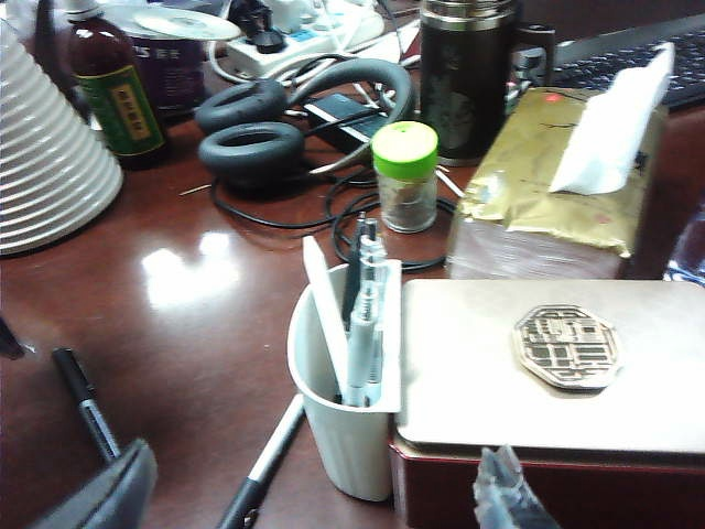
<question>How much reach is still needed along the approach axis to get level with the pen seen at <82, 388>?
A) 190 mm
B) 133 mm</question>
<answer>A</answer>
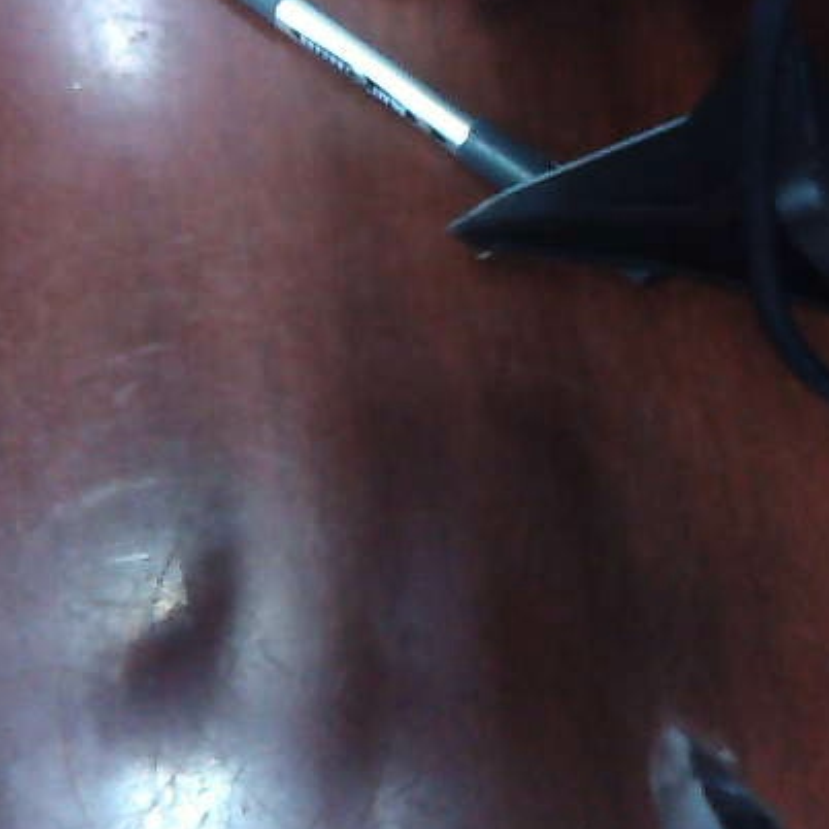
<question>How much reach is still needed along the approach axis to get level with the pen?
A) 150 mm
B) 247 mm</question>
<answer>A</answer>
